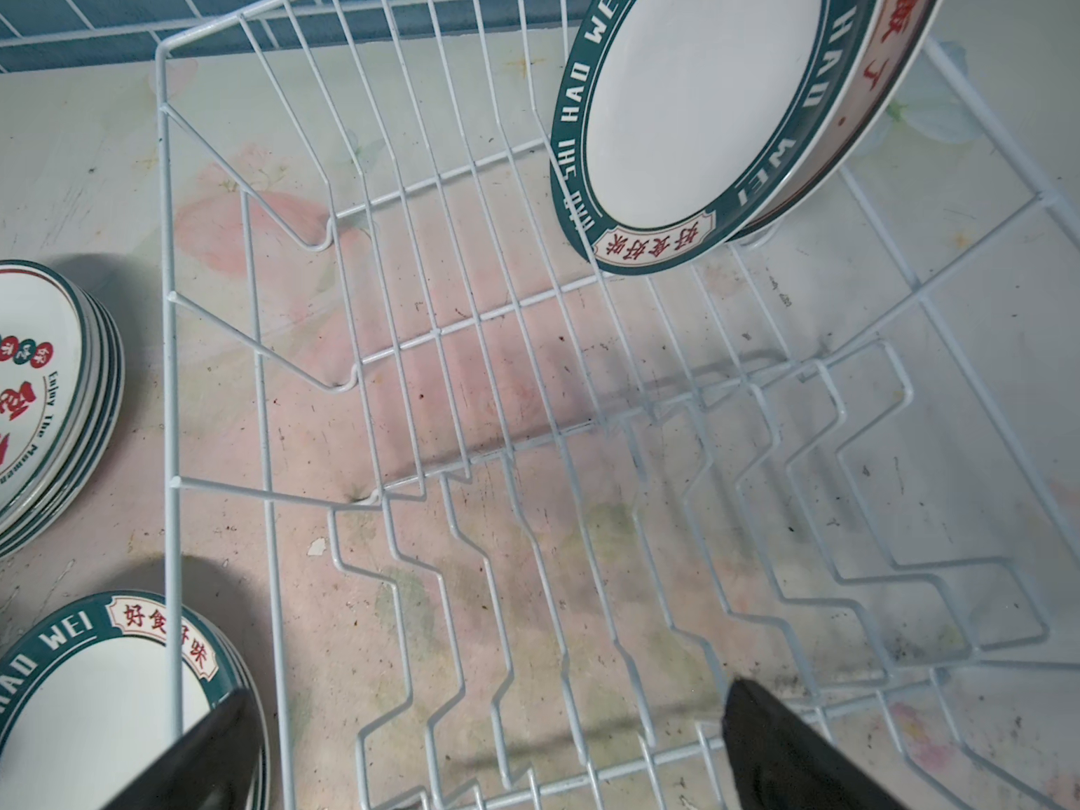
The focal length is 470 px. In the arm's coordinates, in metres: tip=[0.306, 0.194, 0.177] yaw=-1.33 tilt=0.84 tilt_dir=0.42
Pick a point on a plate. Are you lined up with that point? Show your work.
Plate: pixel (701, 87)
Spot straight below the gripper: (541, 657)
Gap right in the image ≈ 0.100 m
Gap up in the image ≈ 0.261 m
Image right, in the arm's axes = (cos(yaw), sin(yaw)) = (cos(-1.33), sin(-1.33)) = (0.238, -0.971)
Image up, in the arm's axes = (-sin(yaw), cos(yaw)) = (0.971, 0.238)
Move = gap right * image right + gap up * image up = 0.100 * (0.238, -0.971) + 0.261 * (0.971, 0.238) = (0.277, -0.035) m
New position = tip + move = (0.306, 0.194) + (0.277, -0.035) = (0.583, 0.159) m
Length of the move = sqrt(0.277^2 + (-0.035)^2) = 0.279 m
Lined up (within 0.02 m)? 0.279 >= 0.02, so no
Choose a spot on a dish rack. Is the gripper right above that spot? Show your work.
Dish rack: pixel (729, 441)
Spot straight below the gripper: (541, 657)
Gap right in the image ≈ 0.109 m
Gap up in the image ≈ 0.105 m
Image right, in the arm's axes = (cos(yaw), sin(yaw)) = (cos(-1.33), sin(-1.33)) = (0.238, -0.971)
Image up, in the arm's axes = (-sin(yaw), cos(yaw)) = (0.971, 0.238)
Move = gap right * image right + gap up * image up = 0.109 * (0.238, -0.971) + 0.105 * (0.971, 0.238) = (0.128, -0.081) m
New position = tip + move = (0.306, 0.194) + (0.128, -0.081) = (0.434, 0.113) m
Length of the move = sqrt(0.128^2 + (-0.081)^2) = 0.151 m
Lined up (within 0.02 m)? 0.151 >= 0.02, so no
